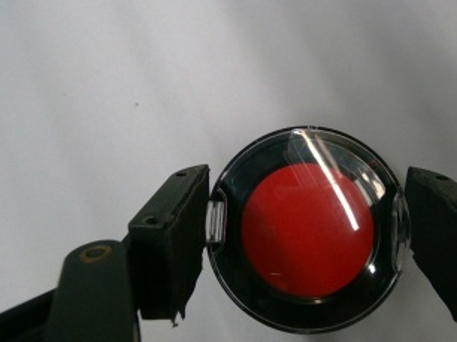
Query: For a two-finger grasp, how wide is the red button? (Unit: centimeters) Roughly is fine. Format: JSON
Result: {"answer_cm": 3}
